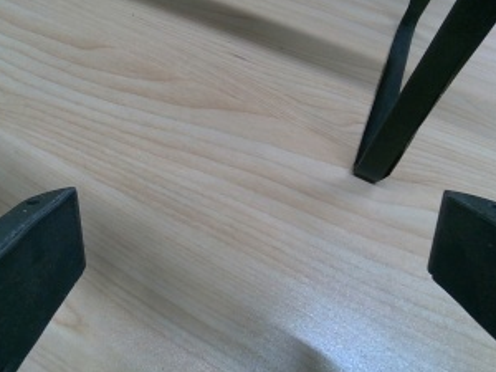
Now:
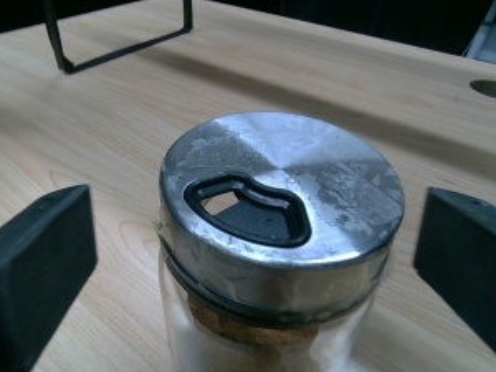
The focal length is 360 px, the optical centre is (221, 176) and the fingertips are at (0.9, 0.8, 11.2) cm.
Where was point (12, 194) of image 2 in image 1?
out of view
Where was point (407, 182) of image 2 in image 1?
[192, 57]
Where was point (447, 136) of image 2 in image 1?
[260, 14]
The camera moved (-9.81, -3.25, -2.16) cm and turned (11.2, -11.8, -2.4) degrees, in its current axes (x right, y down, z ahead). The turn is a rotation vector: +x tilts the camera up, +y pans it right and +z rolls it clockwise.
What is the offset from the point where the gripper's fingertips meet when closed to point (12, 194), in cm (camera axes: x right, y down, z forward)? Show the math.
In image 1: out of view, so can't triangulate
Depth by eye ≈ 23.1 cm
Right of the camera = (x − centre x) × depth ÷ focal length = (12 − 221) × 23.1 ÷ 360 = -13.4 cm
Down from the camera = (y − centre y) × depth ÷ focal length = (194 − 176) × 23.1 ÷ 360 = 1.2 cm
From the fingertips = (right, down, depth) − fingertips = (-13.4, 1.2, 23.1) − (0.9, 0.8, 11.2) = (-14.3, 0.4, 11.9) cm
Between the fingers? no
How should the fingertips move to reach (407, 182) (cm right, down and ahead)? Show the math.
In image 1: (192, 57)
Lens distortion: small
Corrected for the turn = (192, 57) rotated by (-11.2, 11.8, 2.4) degrees = (270, 131)
Disparity in x = 270 − 407 = -137 px
Pixels from centre = 270 − 221 = 49 px
Depth = (focal length × move right − pixels from centre × move ahead) ÷ disparity = (360 × (-9.81) − 49 × (-2.16)) ÷ (-137) = (-3531.6 − (-105.84)) ÷ (-137) = -3425.76 ÷ (-137) = 25.0 cm
Right of the camera = (x − centre x) × depth ÷ focal length = (407 − 221) × 25.0 ÷ 360 = 12.9 cm
Down from the camera = (y − centre y) × depth ÷ focal length = (182 − 176) × 25.0 ÷ 360 = 0.4 cm
From the fingertips = (right, down, depth) − fingertips = (12.9, 0.4, 25.0) − (0.9, 0.8, 11.2) = (12.0, -0.4, 13.8) cm
Between the fingers? no
